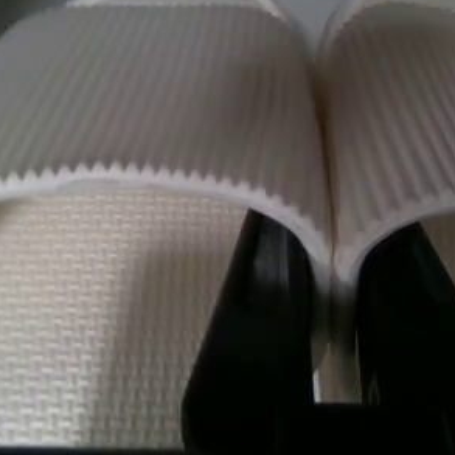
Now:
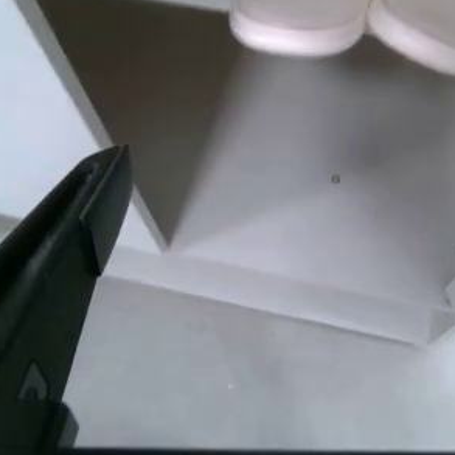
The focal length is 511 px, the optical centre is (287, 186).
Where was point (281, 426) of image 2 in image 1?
out of view
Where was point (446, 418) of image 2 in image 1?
out of view
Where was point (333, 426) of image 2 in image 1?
out of view
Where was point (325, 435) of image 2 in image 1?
out of view
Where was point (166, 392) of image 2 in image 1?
out of view
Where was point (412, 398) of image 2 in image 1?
out of view
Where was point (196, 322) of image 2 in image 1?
out of view
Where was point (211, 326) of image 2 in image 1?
out of view
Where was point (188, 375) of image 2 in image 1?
out of view
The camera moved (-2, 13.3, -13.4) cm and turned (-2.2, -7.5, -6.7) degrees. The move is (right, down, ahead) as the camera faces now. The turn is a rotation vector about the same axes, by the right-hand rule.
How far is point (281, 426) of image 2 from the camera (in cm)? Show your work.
Match in image 1: out of view, so can't triangulate
Estimated depth ≈ 54.3 cm
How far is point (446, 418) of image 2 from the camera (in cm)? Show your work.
Match in image 1: out of view, so can't triangulate
Estimated depth ≈ 53.8 cm
